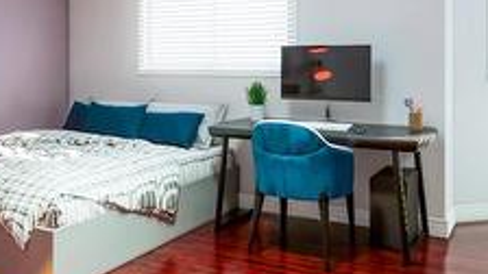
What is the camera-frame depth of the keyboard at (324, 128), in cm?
389.8
